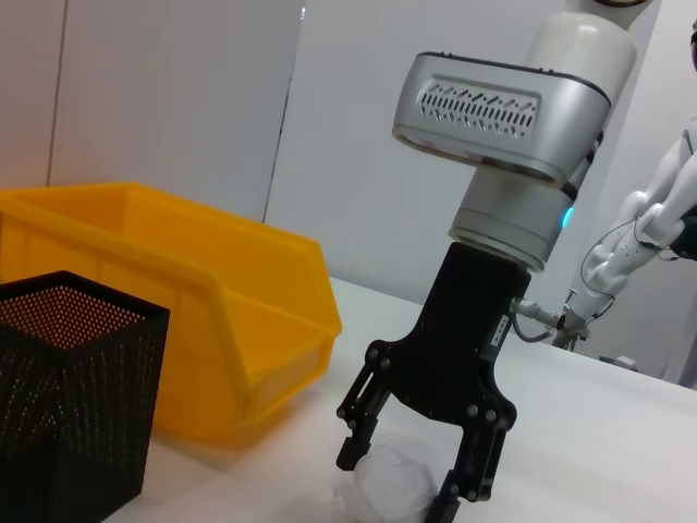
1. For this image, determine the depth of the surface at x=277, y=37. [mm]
I'd estimate 774 mm.
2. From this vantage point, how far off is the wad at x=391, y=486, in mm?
I'd estimate 356 mm.
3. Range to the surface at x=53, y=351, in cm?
27.9 cm or so.
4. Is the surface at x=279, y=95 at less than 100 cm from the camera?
yes
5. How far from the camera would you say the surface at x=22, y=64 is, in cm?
It's 44.2 cm away.
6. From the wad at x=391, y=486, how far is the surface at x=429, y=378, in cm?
roughly 6.3 cm
